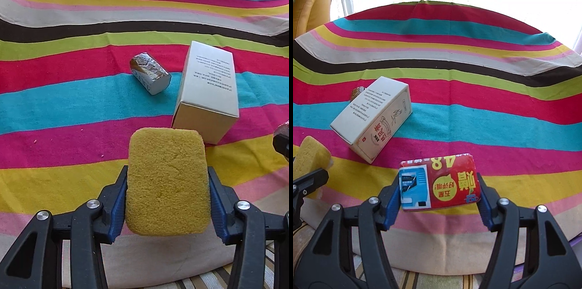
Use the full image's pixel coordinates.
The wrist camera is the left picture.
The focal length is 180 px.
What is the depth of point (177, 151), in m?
0.11
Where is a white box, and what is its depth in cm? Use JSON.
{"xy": [208, 88], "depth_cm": 14.7}
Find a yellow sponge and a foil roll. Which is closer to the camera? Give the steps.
Yellow sponge: pixel (167, 180), depth: about 9.8 cm
Foil roll: pixel (150, 73), depth: about 18.3 cm
Compare the depths: 9.8 < 18.3
Closer: yellow sponge
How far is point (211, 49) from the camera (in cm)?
18.2
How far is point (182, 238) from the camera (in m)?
0.13
